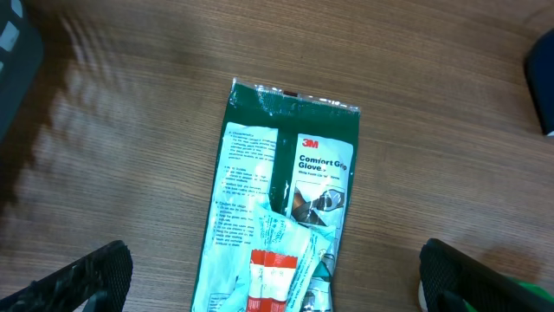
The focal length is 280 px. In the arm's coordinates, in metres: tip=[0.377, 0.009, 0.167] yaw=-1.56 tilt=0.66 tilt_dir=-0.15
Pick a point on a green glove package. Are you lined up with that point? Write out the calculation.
Green glove package: pixel (283, 178)
Going straight down, the gripper lands at: (255, 230)
Gap right in the image ≈ 0.026 m
Gap up in the image ≈ 0.046 m
Image right, in the arm's axes = (cos(yaw), sin(yaw)) = (cos(-1.56), sin(-1.56)) = (0.011, -1.000)
Image up, in the arm's axes = (-sin(yaw), cos(yaw)) = (1.000, 0.011)
Move = gap right × image right + gap up × image up = 0.026 × (0.011, -1.000) + 0.046 × (1.000, 0.011) = (0.046, -0.025) m
Target = tip + move = (0.377, 0.009) + (0.046, -0.025) = (0.423, -0.016) m
Distance to move = √(0.046² + (-0.025)²) = 0.052 m
Lined up (within 0.02 m)? 0.052 ≥ 0.02, so no
